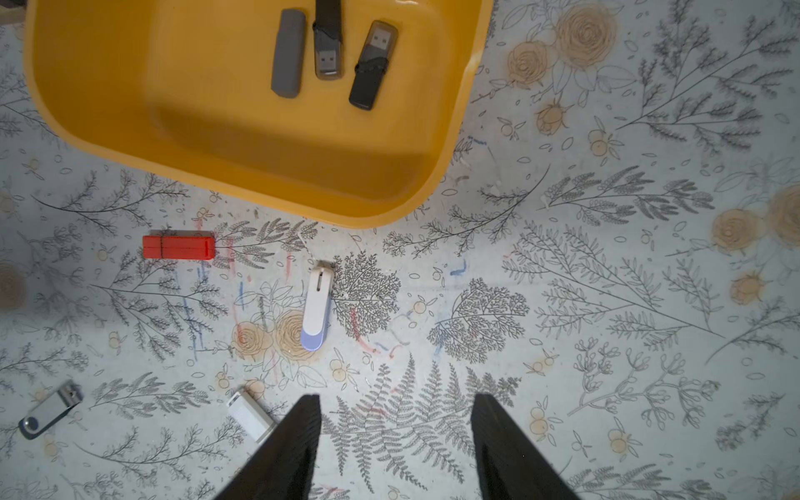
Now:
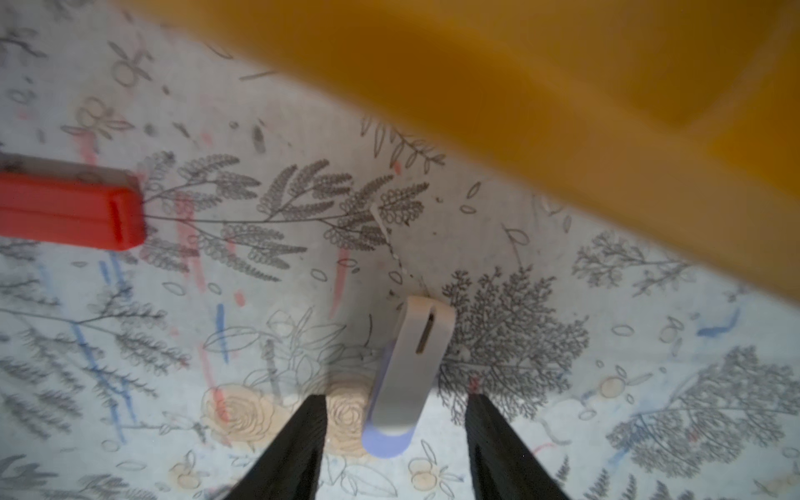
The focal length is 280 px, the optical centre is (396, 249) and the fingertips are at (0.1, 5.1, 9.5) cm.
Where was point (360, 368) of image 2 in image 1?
[300, 307]
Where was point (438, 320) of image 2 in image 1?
[324, 275]
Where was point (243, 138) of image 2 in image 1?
[251, 214]
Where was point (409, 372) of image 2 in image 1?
[315, 300]
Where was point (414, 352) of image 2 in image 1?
[316, 291]
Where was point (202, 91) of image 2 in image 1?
[237, 200]
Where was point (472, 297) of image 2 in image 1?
[343, 267]
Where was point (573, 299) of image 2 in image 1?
[387, 263]
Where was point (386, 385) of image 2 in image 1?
[306, 308]
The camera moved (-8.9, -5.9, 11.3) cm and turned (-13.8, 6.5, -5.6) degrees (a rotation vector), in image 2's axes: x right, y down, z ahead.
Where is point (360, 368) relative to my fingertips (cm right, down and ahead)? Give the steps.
In image 1: (300, 307)
Lens distortion: small
With the camera's turn undone = (300, 307) rotated by (13.8, -6.5, 5.6) degrees = (263, 228)
Shift in y = 228 − 368 = -140 px
Pixels from centre = 228 − 249 = -21 px
Depth = (focal length × move down − pixels from centre × move ahead) / shift = (280 × (-5.9) − (-21) × 11.3) / (-140) = (-1652 − (-237.3)) / (-140) = -1414.7 / (-140) = 10.1 cm
Right of the camera ≈ -1.3 cm
Down from the camera ≈ 4.0 cm
From the fingertips = (right, down, depth) − fingertips = (-1.3, 4.0, 10.1) − (0.1, 5.1, 9.5) = (-1.4, -1.1, 0.6) cm
Is that point where the fingertips would close? maybe
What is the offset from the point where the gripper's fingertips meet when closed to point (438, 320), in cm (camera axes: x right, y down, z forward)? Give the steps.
In image 1: (324, 275)
Lens distortion: small
With the camera's turn undone = (324, 275) rotated by (13.8, -6.5, 5.6) degrees = (289, 198)
Shift in x = 289 − 438 = -149 px
Pixels from centre = 289 − 396 = -107 px
Depth = (focal length × move right − pixels from centre × move ahead) / shift = (280 × (-8.9) − (-107) × 11.3) / (-149) = (-2492 − (-1209.1)) / (-149) = -1282.9 / (-149) = 8.6 cm
Right of the camera ≈ 1.3 cm
Down from the camera ≈ 2.0 cm
From the fingertips = (right, down, depth) − fingertips = (1.3, 2.0, 8.6) − (0.1, 5.1, 9.5) = (1.2, -3.1, -0.9) cm
Is that point where the fingertips would close? no
